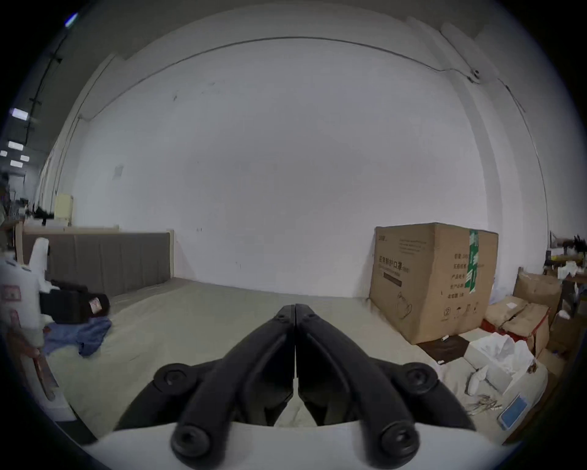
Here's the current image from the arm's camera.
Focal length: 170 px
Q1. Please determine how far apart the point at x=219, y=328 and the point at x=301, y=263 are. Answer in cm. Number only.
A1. 66.1

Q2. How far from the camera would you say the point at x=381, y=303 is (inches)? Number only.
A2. 34.6

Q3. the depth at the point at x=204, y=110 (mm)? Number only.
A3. 1142

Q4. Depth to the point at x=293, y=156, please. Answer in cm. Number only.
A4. 111.8

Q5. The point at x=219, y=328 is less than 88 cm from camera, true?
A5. Yes

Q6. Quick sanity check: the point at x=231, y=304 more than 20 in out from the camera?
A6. Yes

